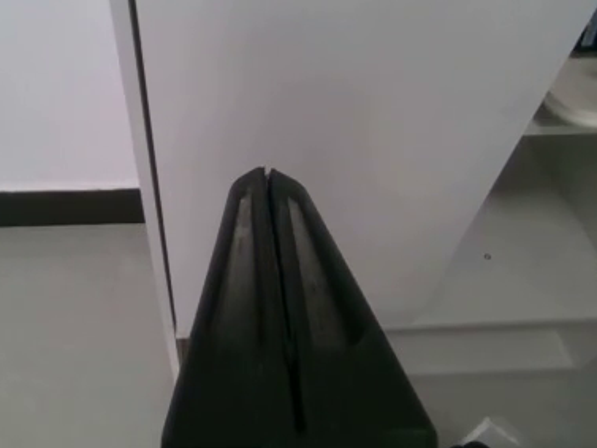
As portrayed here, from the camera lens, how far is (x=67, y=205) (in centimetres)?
57.8

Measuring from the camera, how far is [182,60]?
227 millimetres

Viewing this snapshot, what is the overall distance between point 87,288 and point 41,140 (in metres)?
0.177

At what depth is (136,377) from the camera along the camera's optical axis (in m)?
0.529

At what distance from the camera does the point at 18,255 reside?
0.579 metres

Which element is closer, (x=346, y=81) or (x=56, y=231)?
(x=346, y=81)

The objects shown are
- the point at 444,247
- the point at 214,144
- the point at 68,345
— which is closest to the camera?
the point at 214,144

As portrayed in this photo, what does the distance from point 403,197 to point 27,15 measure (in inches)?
13.94

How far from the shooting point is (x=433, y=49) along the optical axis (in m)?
0.244

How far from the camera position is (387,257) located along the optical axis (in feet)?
1.220

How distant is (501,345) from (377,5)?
0.489 m

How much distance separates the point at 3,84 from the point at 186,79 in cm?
33.2

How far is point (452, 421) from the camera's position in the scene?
1.877ft

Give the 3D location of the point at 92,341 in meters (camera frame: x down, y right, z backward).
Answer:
(0.129, -0.225, -0.541)

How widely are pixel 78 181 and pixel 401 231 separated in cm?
38.4

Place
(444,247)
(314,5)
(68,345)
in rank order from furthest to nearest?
(68,345), (444,247), (314,5)

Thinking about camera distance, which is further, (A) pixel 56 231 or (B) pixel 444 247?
(A) pixel 56 231

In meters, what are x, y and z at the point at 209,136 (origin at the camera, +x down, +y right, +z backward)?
(-0.045, -0.046, -0.264)

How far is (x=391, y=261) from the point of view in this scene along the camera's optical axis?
0.378 meters

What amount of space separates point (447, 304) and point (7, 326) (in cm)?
45.7

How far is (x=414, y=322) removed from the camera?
464 mm

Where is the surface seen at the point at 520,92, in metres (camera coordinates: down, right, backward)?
(-0.066, 0.109, -0.271)

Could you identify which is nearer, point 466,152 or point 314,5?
point 314,5
